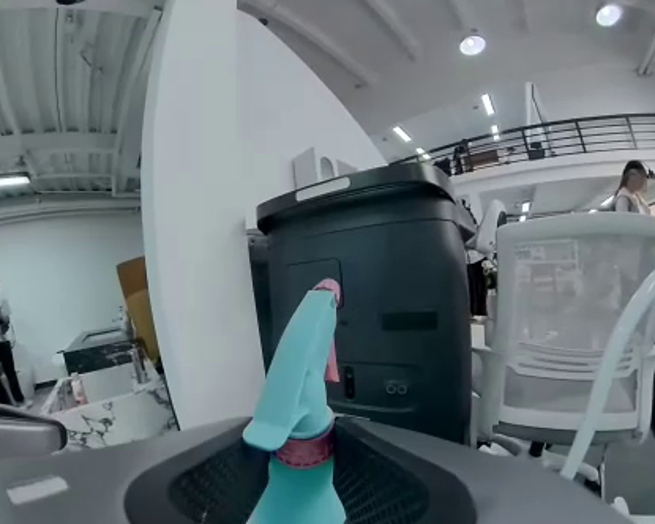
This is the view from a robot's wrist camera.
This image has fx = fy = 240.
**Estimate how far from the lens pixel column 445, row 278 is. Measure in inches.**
roughly 19.3 in

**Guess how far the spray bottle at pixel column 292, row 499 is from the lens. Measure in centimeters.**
roughly 7.9 cm

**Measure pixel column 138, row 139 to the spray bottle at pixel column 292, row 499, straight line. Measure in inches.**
roughly 114.4 in

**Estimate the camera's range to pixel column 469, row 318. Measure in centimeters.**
roughly 51.9 cm

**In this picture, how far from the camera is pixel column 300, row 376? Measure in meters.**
roughly 0.082 m

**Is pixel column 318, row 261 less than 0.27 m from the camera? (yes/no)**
no

